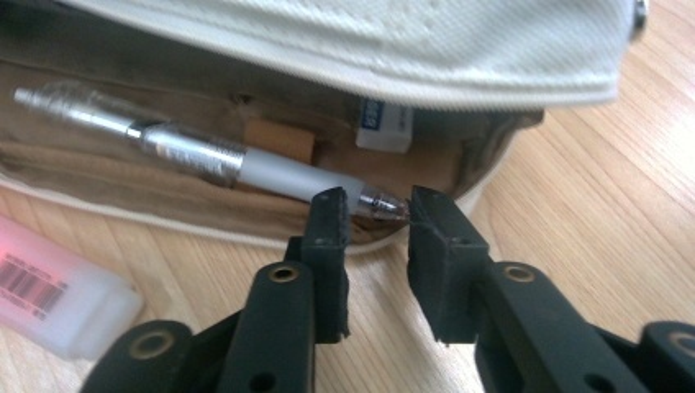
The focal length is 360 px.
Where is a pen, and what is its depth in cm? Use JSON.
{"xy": [230, 162], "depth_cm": 11.9}
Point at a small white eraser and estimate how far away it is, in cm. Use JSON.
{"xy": [384, 133], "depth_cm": 12.1}
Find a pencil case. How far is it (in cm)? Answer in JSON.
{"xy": [251, 77], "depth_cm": 13.9}
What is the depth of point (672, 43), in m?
0.158
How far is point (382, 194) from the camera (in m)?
0.120
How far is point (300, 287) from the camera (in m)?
0.064
